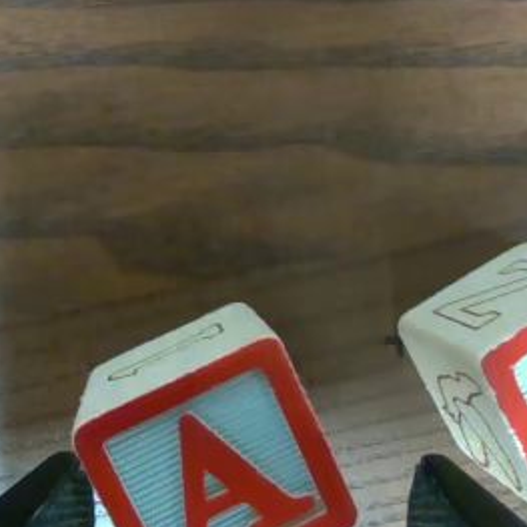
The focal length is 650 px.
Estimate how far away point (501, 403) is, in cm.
9.0
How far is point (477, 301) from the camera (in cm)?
10.7
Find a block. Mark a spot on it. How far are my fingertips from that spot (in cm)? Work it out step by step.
Where the fingertips would meet: pixel (240, 488), depth ≈ 9.5 cm
Block: pixel (203, 447), depth ≈ 8.5 cm
Ahead = object depth − fingertip depth = 8.5 − 9.5 = -1.0 cm
Right of the fingertips ≈ -0.5 cm
Down from the fingertips ≈ -0.9 cm
Distance = √(ahead² + right² + down²) = √((-1.0)² + (-0.5)² + (-0.9)²) = 1.4 cm
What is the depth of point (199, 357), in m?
0.089
